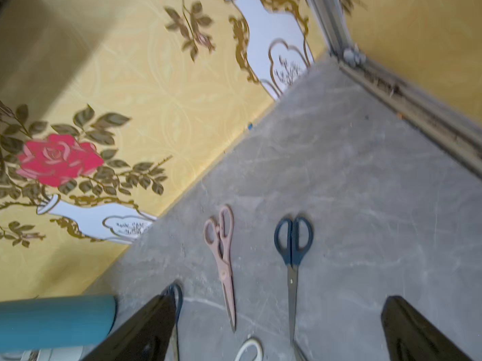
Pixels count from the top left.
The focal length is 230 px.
Measure how far the navy-handled scissors located at column 292, row 253 is from the gripper's fingertips. Answer in centimetres. -> 27.2 centimetres.
